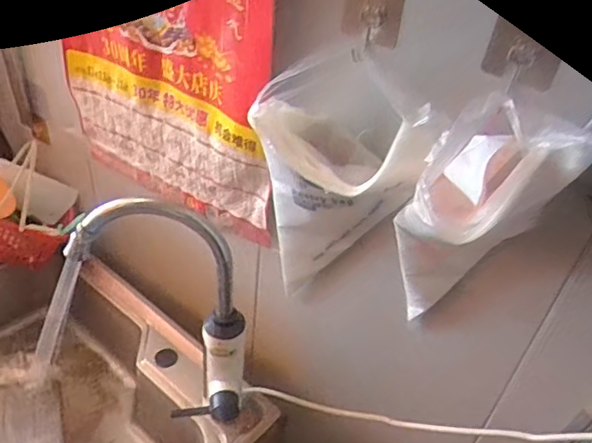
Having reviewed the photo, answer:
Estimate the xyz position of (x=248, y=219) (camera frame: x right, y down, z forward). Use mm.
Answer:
(-72, -3, 824)

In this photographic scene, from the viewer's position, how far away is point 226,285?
0.713 meters

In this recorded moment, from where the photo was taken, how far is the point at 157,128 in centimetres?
84.1

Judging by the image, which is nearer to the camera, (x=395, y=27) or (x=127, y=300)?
(x=395, y=27)

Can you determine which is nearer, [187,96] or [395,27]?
[395,27]

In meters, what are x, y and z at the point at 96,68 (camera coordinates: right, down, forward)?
(-0.318, -0.244, 0.856)

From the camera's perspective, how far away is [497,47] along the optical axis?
1.685 feet

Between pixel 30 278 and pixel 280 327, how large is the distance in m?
0.516

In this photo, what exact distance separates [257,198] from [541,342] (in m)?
0.440

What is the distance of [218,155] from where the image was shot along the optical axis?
0.777m

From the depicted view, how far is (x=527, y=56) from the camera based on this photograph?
0.501 m

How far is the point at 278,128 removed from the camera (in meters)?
0.577

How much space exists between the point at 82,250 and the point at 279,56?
341 millimetres

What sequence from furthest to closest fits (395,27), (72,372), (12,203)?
(72,372) > (12,203) > (395,27)

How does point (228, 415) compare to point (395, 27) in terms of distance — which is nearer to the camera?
point (395, 27)

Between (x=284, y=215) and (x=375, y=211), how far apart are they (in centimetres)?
13.6

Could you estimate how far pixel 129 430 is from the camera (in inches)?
39.53

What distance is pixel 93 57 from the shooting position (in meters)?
0.849

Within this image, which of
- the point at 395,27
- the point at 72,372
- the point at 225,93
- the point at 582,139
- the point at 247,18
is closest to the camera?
the point at 582,139

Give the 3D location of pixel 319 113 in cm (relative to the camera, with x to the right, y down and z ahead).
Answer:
(2.8, -12.6, 62.8)

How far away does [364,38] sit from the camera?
1.945 ft

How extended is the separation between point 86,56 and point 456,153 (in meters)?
0.630

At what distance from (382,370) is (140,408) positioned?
0.492 m
